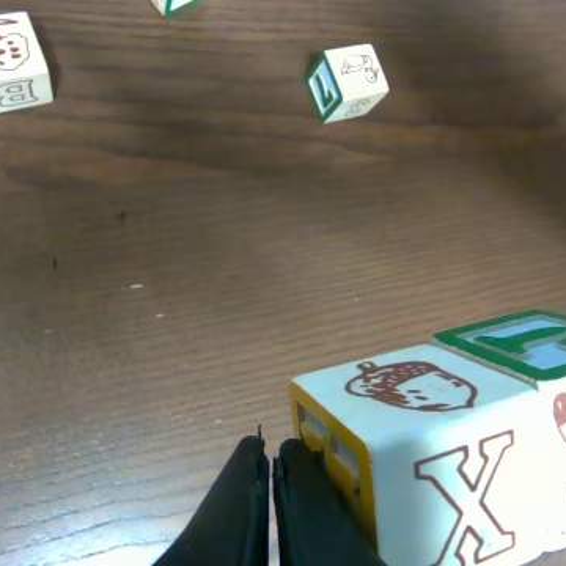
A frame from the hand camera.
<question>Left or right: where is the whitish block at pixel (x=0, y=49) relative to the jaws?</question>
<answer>left</answer>
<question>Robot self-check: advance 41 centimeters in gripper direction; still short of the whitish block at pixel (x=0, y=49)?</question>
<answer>nope</answer>
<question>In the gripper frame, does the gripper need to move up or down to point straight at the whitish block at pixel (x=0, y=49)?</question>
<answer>up</answer>
